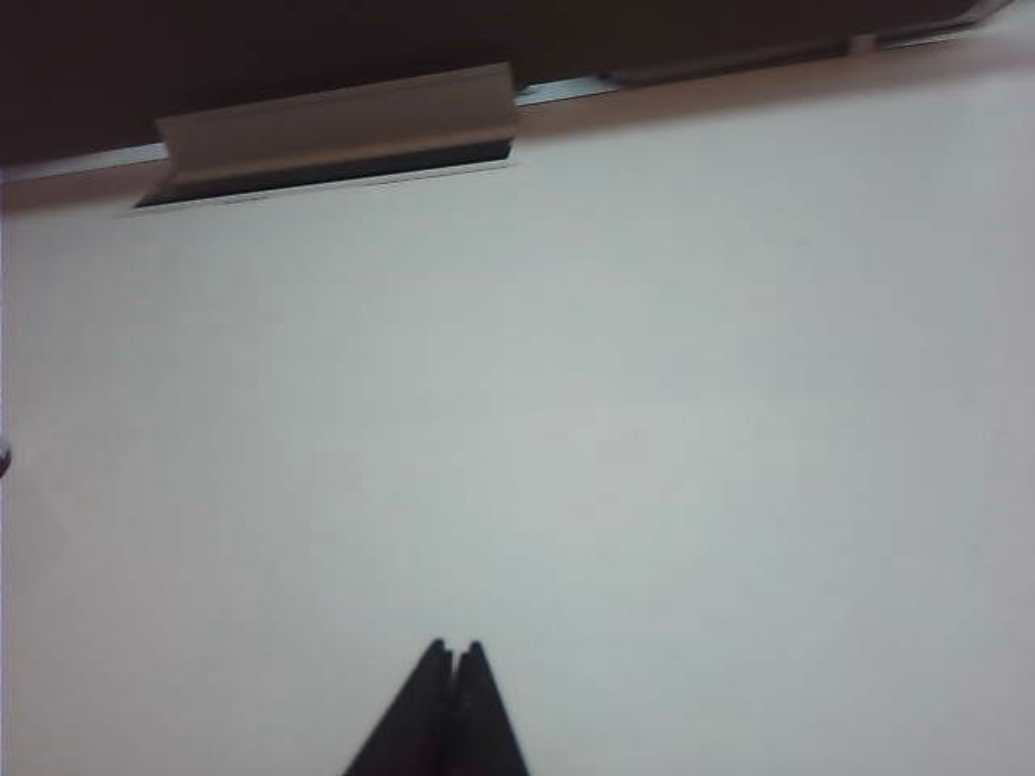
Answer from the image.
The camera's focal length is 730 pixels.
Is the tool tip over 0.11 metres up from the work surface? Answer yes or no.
yes
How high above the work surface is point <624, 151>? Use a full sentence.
Point <624, 151> is 0.000 metres above the work surface.
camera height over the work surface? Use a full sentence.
The lens's height over the work surface is 0.228 metres.
